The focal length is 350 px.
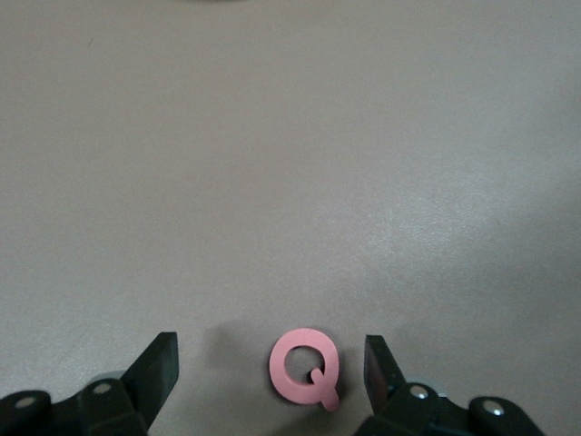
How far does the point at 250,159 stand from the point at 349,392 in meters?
0.129

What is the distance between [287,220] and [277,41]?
119 millimetres

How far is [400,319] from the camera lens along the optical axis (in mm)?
172

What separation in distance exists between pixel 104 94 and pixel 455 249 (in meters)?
0.219

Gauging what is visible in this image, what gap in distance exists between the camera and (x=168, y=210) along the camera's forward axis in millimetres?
188

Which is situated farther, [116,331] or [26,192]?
[26,192]

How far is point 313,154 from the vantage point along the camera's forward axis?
0.198m

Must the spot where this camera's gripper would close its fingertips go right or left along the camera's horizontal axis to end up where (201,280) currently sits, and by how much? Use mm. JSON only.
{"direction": "left", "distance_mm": 36}

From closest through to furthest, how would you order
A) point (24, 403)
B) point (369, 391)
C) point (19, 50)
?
point (24, 403)
point (369, 391)
point (19, 50)

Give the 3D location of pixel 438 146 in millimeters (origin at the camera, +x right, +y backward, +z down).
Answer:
(82, -200, -43)

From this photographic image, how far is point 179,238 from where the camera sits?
183mm

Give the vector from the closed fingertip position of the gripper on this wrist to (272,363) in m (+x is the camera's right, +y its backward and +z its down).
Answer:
(0.001, 0.005, 0.002)

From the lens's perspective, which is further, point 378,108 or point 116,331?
point 378,108

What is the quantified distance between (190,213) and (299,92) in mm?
96

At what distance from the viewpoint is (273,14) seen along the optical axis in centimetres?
22.8

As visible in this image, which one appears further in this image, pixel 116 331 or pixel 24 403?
pixel 116 331

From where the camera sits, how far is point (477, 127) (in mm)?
203

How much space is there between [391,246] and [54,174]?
18.8 cm

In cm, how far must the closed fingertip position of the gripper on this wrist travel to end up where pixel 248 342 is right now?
1.3

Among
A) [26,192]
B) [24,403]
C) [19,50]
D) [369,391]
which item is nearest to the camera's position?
[24,403]

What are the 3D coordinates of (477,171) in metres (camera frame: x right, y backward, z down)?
(0.103, -0.195, -0.028)

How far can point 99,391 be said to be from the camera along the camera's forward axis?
0.111m

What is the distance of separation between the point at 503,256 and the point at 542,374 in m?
0.057

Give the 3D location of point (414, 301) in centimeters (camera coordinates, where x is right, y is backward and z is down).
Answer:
(6.0, -17.4, 3.9)

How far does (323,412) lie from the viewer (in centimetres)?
16.0

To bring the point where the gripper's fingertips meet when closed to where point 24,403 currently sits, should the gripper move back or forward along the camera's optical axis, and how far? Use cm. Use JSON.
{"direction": "back", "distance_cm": 6.1}

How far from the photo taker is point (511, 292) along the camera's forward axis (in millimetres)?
176
